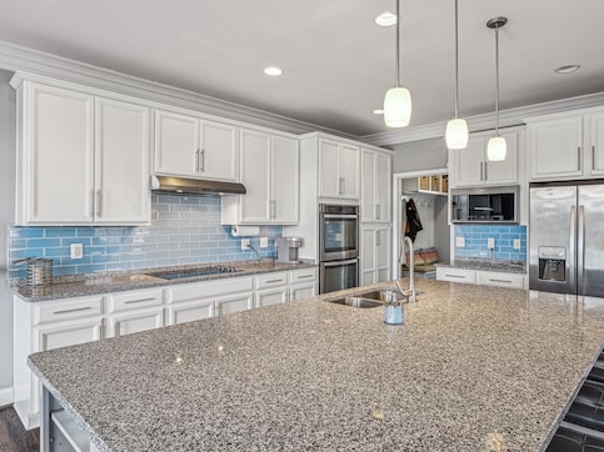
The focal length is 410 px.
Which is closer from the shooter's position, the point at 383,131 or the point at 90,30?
the point at 90,30

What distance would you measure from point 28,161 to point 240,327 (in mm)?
1980

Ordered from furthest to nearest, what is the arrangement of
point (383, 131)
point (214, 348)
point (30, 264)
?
point (383, 131) → point (30, 264) → point (214, 348)

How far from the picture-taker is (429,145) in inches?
195

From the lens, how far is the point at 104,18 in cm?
246

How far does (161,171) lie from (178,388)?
98.7 inches

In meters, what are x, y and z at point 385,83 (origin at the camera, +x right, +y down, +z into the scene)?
(0.73, -1.24, 3.52)

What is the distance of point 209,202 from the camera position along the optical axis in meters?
4.00

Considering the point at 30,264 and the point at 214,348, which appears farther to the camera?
the point at 30,264

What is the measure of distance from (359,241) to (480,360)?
11.2 ft

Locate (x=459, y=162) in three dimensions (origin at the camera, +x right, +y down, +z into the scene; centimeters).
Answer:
(168, -67, 428)

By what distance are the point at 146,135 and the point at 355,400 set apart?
113 inches

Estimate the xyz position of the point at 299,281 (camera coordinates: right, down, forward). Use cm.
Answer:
(-2, 56, 407)

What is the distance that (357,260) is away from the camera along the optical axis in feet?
15.3

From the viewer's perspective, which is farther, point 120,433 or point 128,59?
point 128,59

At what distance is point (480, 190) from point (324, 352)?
3333 millimetres

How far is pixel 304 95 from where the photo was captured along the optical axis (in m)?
3.90

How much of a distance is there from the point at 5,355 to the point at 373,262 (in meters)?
3.61

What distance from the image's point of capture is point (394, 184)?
5301mm

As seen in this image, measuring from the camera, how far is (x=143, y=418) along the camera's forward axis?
0.97m

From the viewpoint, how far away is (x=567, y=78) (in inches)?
131

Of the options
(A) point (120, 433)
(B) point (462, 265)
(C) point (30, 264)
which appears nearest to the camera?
(A) point (120, 433)

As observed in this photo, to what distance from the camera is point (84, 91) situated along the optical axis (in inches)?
116
